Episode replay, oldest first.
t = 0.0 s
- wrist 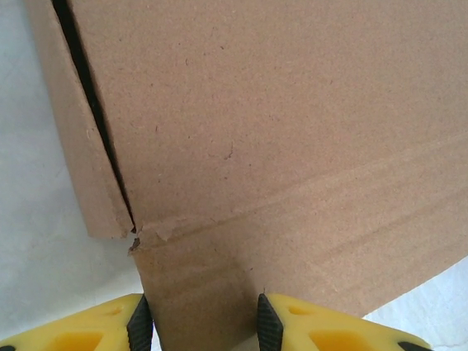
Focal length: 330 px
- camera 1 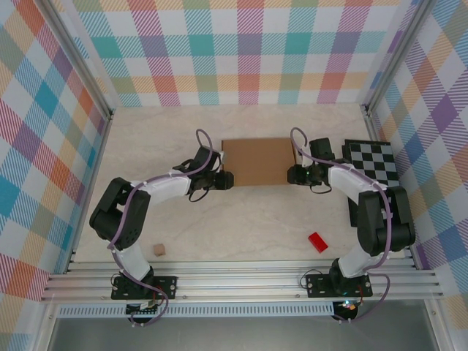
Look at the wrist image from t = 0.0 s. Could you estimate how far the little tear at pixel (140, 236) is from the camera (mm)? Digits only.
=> 77
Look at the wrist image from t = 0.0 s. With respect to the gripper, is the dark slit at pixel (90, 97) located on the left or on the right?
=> left
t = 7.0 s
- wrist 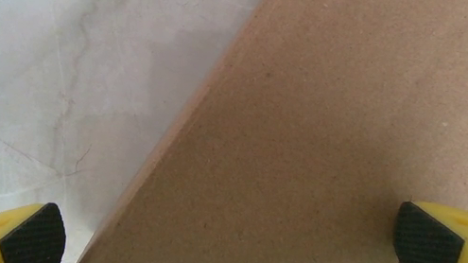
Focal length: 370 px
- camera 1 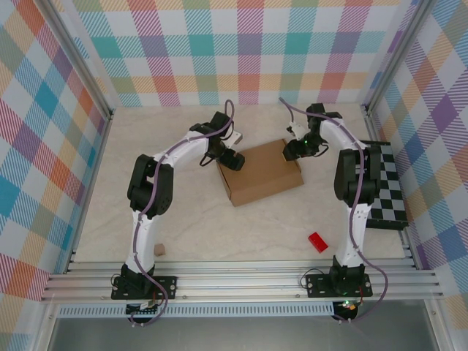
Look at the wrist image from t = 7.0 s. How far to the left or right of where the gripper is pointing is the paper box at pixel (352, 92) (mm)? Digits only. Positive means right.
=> 29
